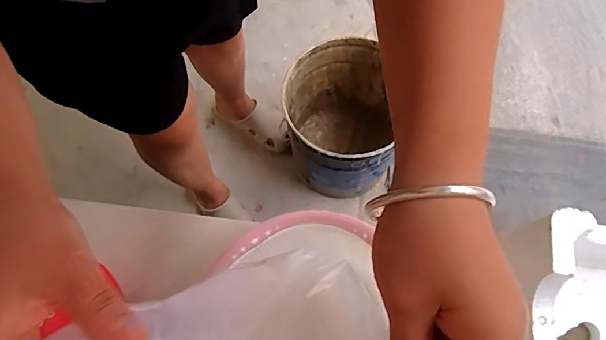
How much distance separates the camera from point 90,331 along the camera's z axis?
0.681ft

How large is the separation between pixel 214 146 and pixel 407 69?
1.061 m

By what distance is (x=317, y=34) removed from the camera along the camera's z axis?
1.416m

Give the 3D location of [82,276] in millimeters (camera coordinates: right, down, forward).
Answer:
(-108, 53, 215)

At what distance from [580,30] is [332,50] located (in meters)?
0.929

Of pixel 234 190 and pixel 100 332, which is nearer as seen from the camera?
pixel 100 332

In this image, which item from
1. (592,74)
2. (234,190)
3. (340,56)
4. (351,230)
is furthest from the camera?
(592,74)

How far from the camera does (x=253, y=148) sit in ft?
4.193

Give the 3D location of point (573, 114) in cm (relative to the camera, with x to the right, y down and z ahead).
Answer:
(84.0, -17.3, 135.7)

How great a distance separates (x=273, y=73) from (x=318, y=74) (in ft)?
1.082

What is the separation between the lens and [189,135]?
0.840 metres

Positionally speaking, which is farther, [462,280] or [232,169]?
[232,169]

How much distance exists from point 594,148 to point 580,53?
0.326 meters

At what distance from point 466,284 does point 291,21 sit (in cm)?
133.1

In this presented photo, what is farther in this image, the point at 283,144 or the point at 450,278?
the point at 283,144

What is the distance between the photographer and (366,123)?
126.7 centimetres

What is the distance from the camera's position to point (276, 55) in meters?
1.400

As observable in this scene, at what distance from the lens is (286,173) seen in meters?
1.260

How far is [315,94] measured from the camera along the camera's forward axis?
117.6 cm

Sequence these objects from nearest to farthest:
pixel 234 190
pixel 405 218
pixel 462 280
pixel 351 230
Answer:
pixel 462 280, pixel 405 218, pixel 351 230, pixel 234 190

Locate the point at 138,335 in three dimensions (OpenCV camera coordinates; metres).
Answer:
(-0.079, 0.079, 0.209)

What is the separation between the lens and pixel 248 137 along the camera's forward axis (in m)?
1.282

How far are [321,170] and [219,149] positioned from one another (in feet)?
1.177
